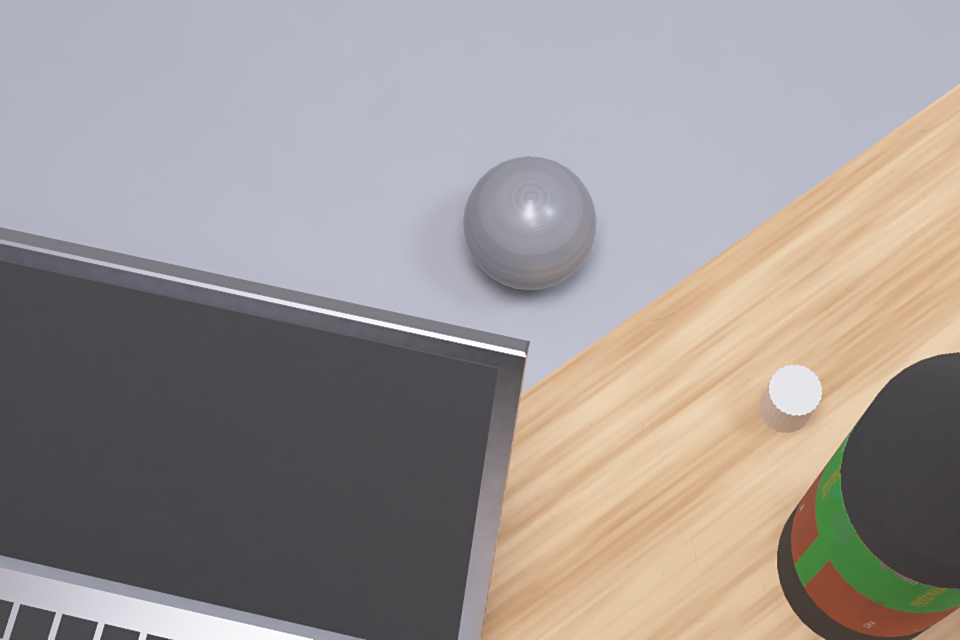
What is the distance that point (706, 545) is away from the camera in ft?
2.550

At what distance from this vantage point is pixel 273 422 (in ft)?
2.167

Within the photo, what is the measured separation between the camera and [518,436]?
79.4 centimetres

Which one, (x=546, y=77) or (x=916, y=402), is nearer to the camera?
(x=916, y=402)

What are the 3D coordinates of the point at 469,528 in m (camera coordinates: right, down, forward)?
(-0.004, 0.081, 0.680)

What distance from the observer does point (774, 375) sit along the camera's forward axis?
2.533 ft

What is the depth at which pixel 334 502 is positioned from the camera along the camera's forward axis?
68.6 cm

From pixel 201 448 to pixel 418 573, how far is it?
10.1cm

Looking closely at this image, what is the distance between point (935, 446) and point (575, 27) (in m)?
0.365

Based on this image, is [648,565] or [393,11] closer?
[648,565]

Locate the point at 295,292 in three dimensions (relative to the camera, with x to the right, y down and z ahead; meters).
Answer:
(-0.065, -0.010, 0.620)

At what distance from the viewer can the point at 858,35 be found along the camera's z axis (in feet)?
2.818

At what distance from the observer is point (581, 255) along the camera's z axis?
2.568ft

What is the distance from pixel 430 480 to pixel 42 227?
0.270m

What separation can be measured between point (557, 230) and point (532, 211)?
1.4 centimetres

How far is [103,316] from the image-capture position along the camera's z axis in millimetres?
640

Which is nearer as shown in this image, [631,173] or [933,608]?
[933,608]
